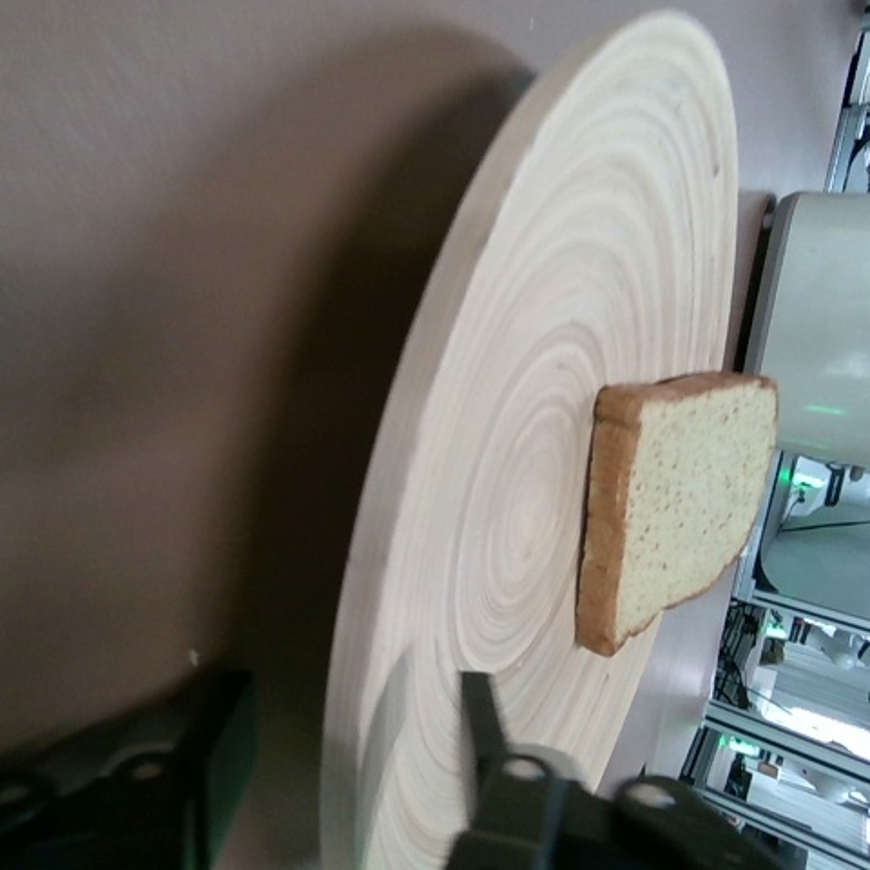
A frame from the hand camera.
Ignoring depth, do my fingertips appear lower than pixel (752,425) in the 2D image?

yes

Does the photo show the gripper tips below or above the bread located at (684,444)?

below

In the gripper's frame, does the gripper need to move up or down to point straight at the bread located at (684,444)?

up

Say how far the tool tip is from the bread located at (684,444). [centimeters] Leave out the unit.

19.3

